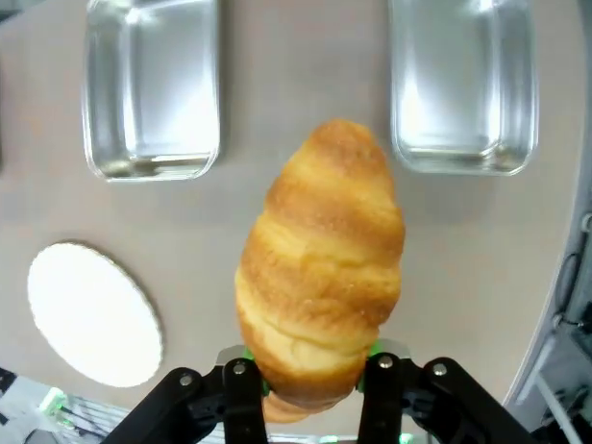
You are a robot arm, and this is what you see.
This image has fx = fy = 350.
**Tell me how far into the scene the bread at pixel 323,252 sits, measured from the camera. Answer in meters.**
Estimated at 0.094 m.

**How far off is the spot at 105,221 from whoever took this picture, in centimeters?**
Around 35.4 cm.

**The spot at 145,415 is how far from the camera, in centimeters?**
Roughly 8.0 cm.

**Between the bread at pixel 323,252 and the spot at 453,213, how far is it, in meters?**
Estimated: 0.271 m.

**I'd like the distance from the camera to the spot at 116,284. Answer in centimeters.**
Close to 36.5 cm.

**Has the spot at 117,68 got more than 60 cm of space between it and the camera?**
No

